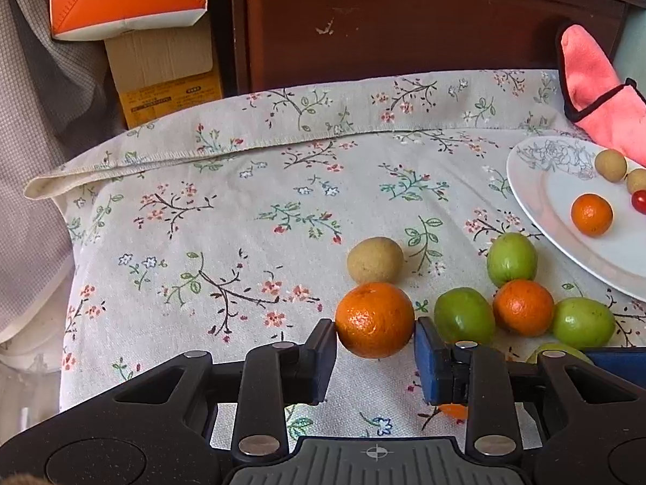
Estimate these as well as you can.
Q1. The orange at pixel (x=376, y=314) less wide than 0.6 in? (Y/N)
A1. N

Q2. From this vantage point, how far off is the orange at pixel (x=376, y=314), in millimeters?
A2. 145

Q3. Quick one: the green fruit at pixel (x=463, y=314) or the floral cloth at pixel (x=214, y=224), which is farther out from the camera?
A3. floral cloth

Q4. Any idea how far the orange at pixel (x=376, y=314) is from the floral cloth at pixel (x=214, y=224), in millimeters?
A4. 138

